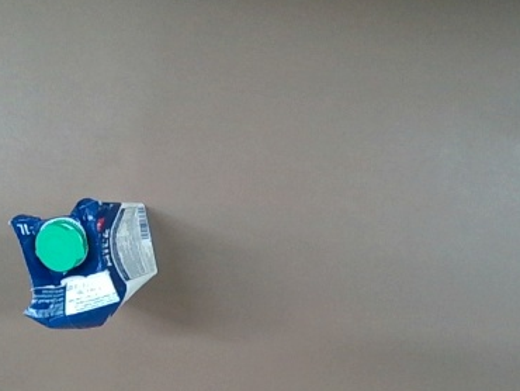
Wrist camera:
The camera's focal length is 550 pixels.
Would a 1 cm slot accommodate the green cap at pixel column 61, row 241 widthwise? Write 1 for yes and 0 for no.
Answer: 0
